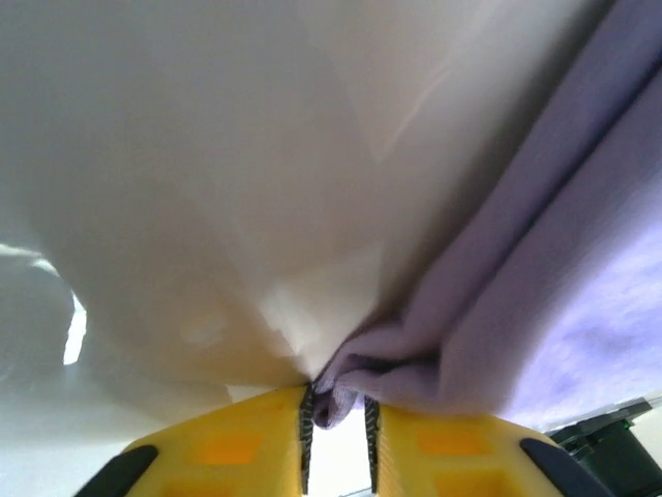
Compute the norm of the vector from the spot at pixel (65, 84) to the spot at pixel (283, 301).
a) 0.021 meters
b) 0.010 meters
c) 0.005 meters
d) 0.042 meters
d

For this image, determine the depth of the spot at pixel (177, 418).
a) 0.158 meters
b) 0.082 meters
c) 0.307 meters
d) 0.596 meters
b

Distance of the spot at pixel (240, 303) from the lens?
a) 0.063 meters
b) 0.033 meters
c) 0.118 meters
a

